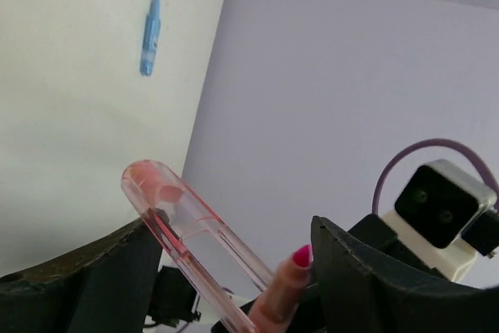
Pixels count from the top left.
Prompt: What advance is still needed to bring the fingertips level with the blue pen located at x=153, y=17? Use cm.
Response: 39.3 cm

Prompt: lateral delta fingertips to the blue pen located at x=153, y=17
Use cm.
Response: Left 13.3 cm

